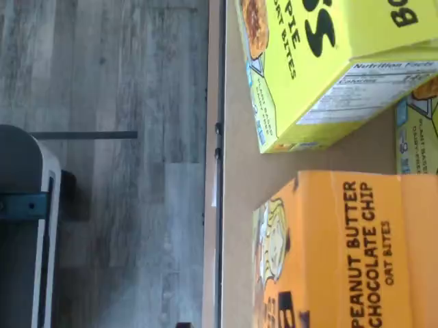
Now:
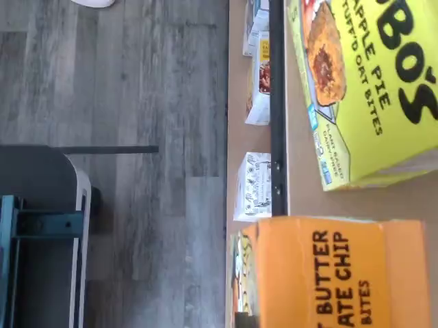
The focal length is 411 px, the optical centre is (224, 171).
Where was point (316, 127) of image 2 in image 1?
[251, 84]
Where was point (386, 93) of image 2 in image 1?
[296, 30]
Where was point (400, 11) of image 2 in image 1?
out of view
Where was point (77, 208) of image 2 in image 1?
[43, 189]
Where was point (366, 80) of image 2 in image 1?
[282, 20]
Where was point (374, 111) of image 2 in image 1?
[289, 53]
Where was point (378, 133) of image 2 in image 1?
[293, 77]
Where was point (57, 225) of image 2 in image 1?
[20, 206]
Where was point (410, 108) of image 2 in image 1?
[314, 39]
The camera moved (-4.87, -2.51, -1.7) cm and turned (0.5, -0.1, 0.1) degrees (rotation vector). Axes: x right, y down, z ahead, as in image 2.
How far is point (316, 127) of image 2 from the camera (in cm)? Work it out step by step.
In image 1: (251, 84)
Lens distortion: small
Corrected for the turn = (251, 84) rotated by (-0.5, 0.1, -0.1) degrees = (252, 88)
Parallax in x = 252 - 316 = -64 px
Pixels from centre = 252 - 224 = 28 px
Depth = (focal length * move right - pixels from centre * move ahead) / parallax = (411 * (-4.87) - 28 * (-1.7)) / (-64) = (-2001.57 - (-47.6)) / (-64) = -1953.97 / (-64) = 30.5 cm
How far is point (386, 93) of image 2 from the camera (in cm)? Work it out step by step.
In image 1: (296, 30)
Lens distortion: small
Corrected for the turn = (296, 30) rotated by (-0.5, 0.1, -0.1) degrees = (296, 34)
Parallax in x = 296 - 386 = -90 px
Pixels from centre = 296 - 224 = 72 px
Depth = (focal length * move right - pixels from centre * move ahead) / parallax = (411 * (-4.87) - 72 * (-1.7)) / (-90) = (-2001.57 - (-122.4)) / (-90) = -1879.17 / (-90) = 20.9 cm
